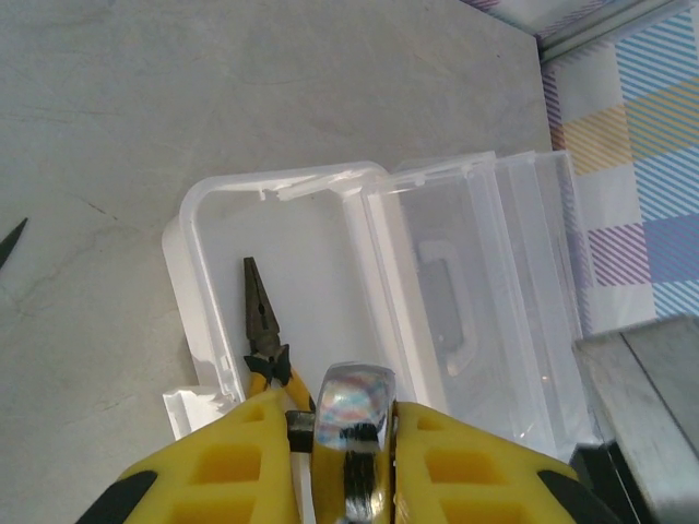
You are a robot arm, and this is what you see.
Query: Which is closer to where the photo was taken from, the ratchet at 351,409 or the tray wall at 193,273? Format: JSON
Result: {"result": "ratchet"}
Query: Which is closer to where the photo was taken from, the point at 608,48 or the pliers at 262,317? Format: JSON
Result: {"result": "pliers at 262,317"}
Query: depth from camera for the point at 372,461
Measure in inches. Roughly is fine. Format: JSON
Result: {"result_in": 3}
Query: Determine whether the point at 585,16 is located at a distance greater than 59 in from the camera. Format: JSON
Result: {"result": false}
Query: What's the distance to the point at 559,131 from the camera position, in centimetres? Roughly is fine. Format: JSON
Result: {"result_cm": 69}
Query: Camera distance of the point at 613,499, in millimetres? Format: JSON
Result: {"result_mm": 115}
